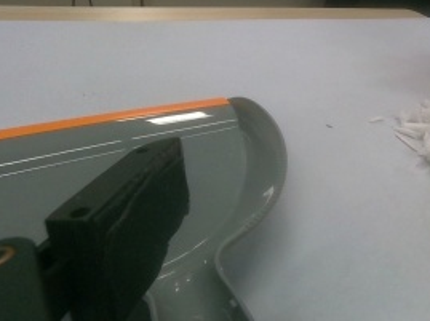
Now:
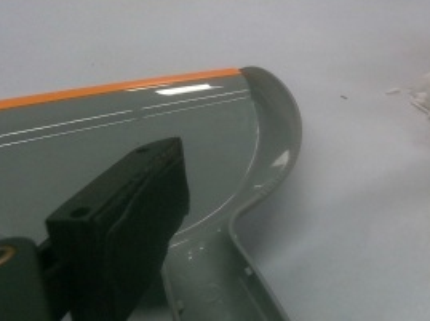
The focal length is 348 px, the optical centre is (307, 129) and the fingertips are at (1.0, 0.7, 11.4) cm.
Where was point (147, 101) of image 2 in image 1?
[136, 131]
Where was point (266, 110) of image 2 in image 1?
[253, 140]
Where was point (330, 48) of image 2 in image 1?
[315, 78]
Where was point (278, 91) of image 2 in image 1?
[264, 121]
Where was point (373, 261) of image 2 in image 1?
[355, 289]
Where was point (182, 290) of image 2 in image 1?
[168, 320]
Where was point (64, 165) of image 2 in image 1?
[57, 195]
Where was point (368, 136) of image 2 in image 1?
[352, 164]
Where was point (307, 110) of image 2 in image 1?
[292, 139]
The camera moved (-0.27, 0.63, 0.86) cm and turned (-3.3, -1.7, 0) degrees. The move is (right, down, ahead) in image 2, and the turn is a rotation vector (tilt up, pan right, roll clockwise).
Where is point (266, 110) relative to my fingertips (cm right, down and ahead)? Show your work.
Same point in image 1: (253, 140)
Lens distortion: small
Without the rotation = (253, 140) rotated by (3.3, 1.7, 0) degrees = (264, 120)
Disparity in y = 120 - 110 = 10 px
Pixels from centre = 120 - 129 = -9 px
Depth = (focal length × move down - pixels from centre × move ahead) / disparity = (348 × 0.63 - (-9) × 0.86) / 10 = (219.24 - (-7.74)) / 10 = 226.98 / 10 = 22.7 cm
Right of the camera = (x - centre x) × depth / focal length = (266 - 307) × 22.7 / 348 = -2.7 cm
Down from the camera = (y - centre y) × depth / focal length = (110 - 129) × 22.7 / 348 = -1.2 cm
From the fingertips = (right, down, depth) - fingertips = (-2.7, -1.2, 22.7) - (1.0, 0.7, 11.4) = (-3.7, -1.9, 11.3) cm
Between the fingers? no
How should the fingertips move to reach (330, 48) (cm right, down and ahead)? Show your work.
Same point in image 1: (315, 78)
Lens distortion: small
Without the rotation = (315, 78) rotated by (3.3, 1.7, 0) degrees = (325, 57)
Disparity in y = 57 - 48 = 9 px, too small to triangulate
Depth ≈ 33.5 cm
Right of the camera = (x - centre x) × depth / focal length = (330 - 307) × 33.5 / 348 = 2.2 cm
Down from the camera = (y - centre y) × depth / focal length = (48 - 129) × 33.5 / 348 = -7.8 cm
From the fingertips = (right, down, depth) - fingertips = (2.2, -7.8, 33.5) - (1.0, 0.7, 11.4) = (1.2, -8.5, 22.1) cm
Between the fingers? no
